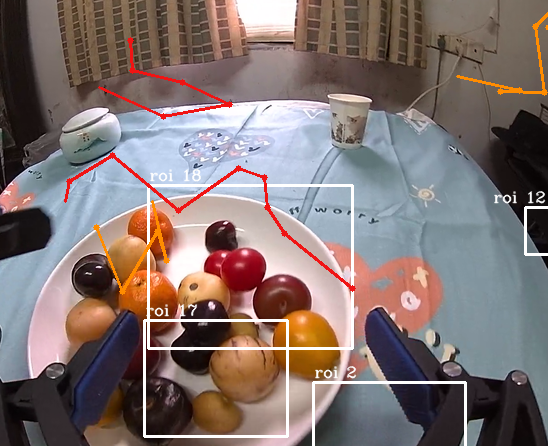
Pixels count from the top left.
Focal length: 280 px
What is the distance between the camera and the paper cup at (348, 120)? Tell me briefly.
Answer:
The depth of the paper cup at (348, 120) is 406 millimeters.
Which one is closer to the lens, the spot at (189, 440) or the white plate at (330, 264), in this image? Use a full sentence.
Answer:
Between the spot at (189, 440) and the white plate at (330, 264), the one closer to the camera is the spot at (189, 440).
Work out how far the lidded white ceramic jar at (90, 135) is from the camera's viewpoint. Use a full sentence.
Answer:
From where the picture was taken, the lidded white ceramic jar at (90, 135) is about 423 millimeters away.
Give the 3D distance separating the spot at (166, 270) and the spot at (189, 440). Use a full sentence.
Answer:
The 3D distance between the spot at (166, 270) and the spot at (189, 440) comes to 150 millimeters.
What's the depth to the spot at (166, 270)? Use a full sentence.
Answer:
The camera is separated from the spot at (166, 270) by 236 millimeters.
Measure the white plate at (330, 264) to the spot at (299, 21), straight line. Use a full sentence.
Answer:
As the crow flies, the white plate at (330, 264) to the spot at (299, 21) is 881 millimeters.
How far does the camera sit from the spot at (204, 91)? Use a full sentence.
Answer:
Measured from the camera, the spot at (204, 91) is 1055 millimeters away.
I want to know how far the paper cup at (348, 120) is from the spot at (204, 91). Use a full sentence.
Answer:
The paper cup at (348, 120) and the spot at (204, 91) are 861 millimeters apart.
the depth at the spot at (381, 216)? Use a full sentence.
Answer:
From where the picture was taken, the spot at (381, 216) is about 294 millimeters away.
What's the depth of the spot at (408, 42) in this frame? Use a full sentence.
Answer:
Judging by eye, the spot at (408, 42) is 708 millimeters from the camera.
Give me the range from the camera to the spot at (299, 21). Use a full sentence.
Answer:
Judging by eye, the spot at (299, 21) is 742 millimeters from the camera.
